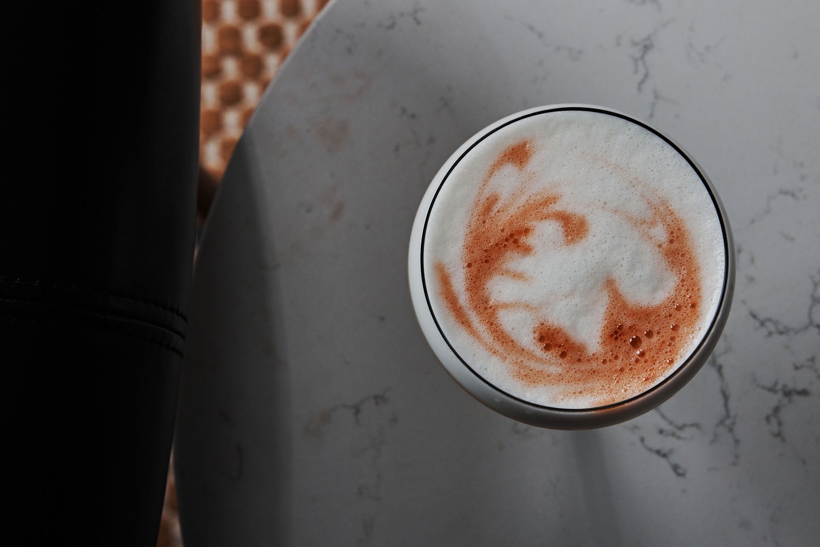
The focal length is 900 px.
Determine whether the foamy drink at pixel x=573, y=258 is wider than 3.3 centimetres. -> Yes.
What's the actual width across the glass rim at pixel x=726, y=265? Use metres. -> About 0.09 metres across.
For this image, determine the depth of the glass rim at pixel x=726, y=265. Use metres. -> Close to 0.24 metres.
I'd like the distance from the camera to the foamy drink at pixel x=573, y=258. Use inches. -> That's 10 inches.
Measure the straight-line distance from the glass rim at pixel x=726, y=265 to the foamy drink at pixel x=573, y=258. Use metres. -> ~0.04 metres
